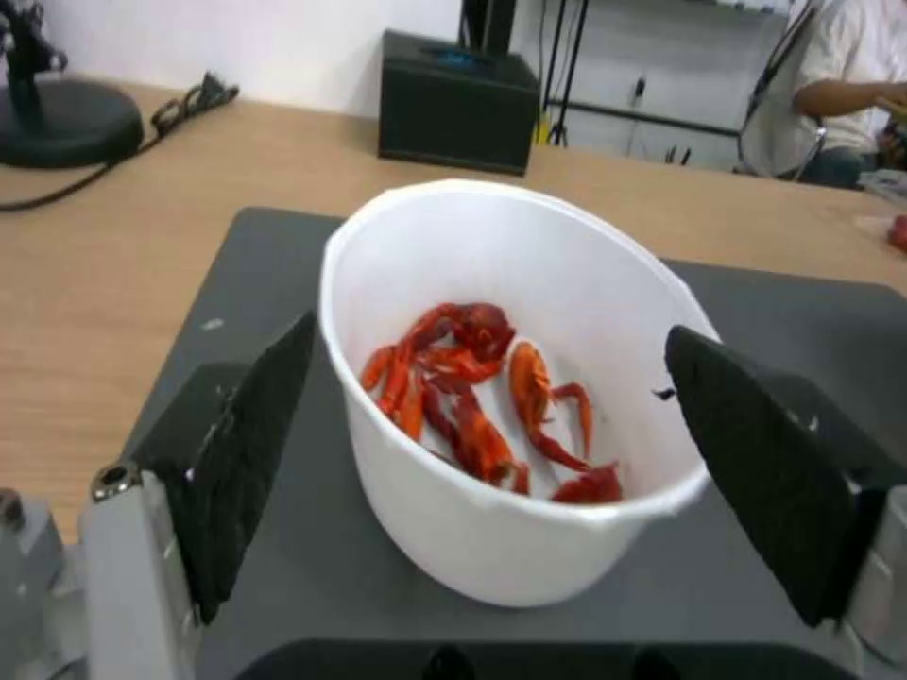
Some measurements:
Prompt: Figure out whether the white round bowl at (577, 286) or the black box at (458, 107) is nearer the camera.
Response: white round bowl

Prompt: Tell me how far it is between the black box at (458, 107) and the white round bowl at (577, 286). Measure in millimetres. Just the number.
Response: 312

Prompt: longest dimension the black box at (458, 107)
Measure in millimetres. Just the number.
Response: 196

